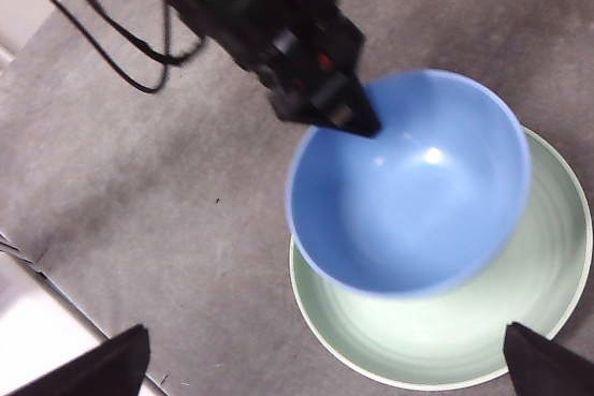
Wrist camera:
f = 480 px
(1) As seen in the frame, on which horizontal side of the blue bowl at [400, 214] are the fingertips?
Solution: left
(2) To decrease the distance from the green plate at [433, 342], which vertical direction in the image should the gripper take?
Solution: down
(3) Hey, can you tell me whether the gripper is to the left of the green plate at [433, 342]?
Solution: yes
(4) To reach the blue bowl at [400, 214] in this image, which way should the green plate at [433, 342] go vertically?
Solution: up
